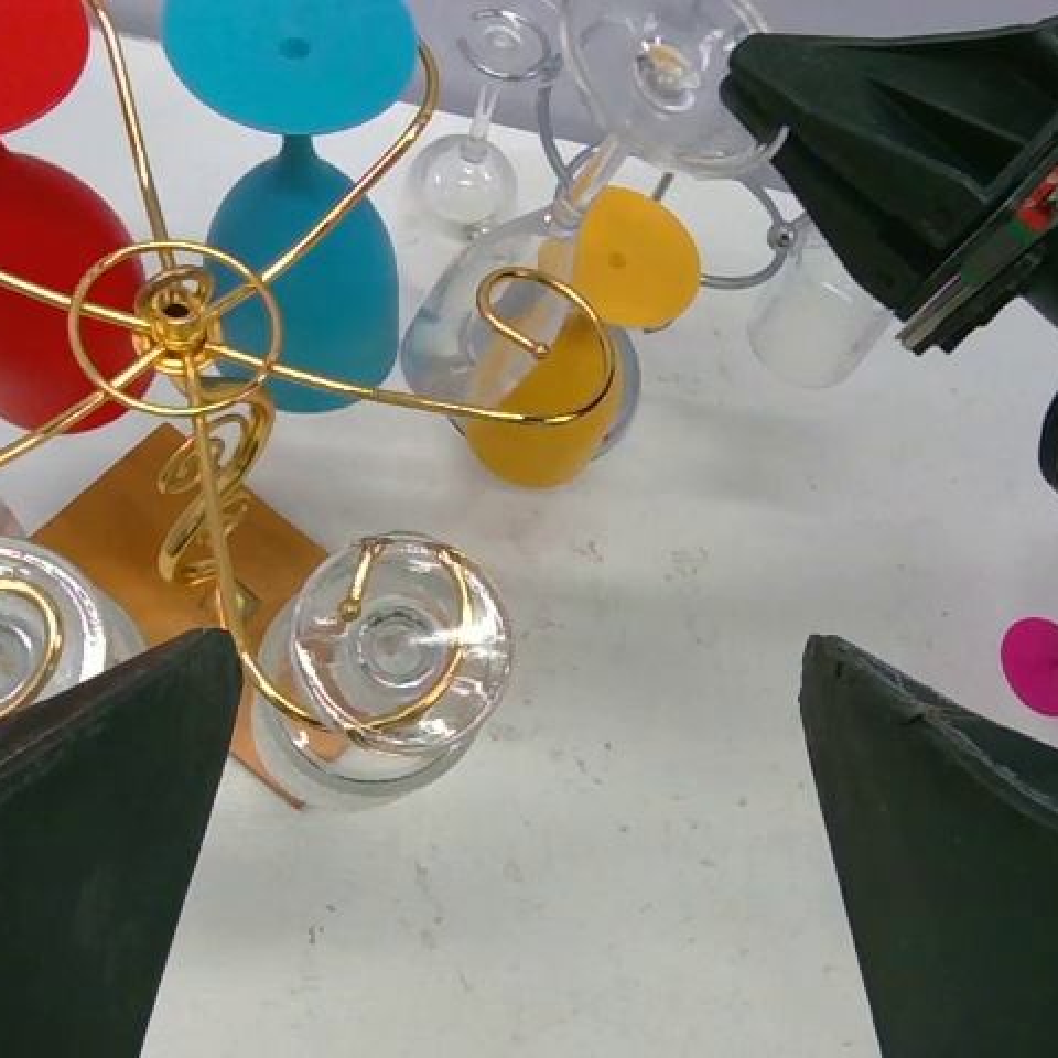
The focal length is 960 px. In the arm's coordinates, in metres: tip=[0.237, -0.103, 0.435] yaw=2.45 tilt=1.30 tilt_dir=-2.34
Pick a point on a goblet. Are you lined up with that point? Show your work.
Goblet: pixel (382, 655)
Going straight down, the gripper lands at: (413, 763)
Gap right in the picture ≈ -0.011 m
Gap up in the picture ≈ 0.023 m
Picture right, in the arm's axes = (cos(yaw), sin(yaw)) = (cos(2.45), sin(2.45)) = (-0.770, 0.638)
Picture up, in the arm's axes = (-sin(yaw), cos(yaw)) = (-0.638, -0.770)
Move = gap right * picture right + gap up * picture up = -0.011 * (-0.770, 0.638) + 0.023 * (-0.638, -0.770) = (-0.006, -0.025) m
New position = tip + move = (0.237, -0.103) + (-0.006, -0.025) = (0.231, -0.128) m
Distance to move = sqrt((-0.006)^2 + (-0.025)^2) = 0.026 m
Lined up (within 0.02 m)? 0.026 >= 0.02, so no
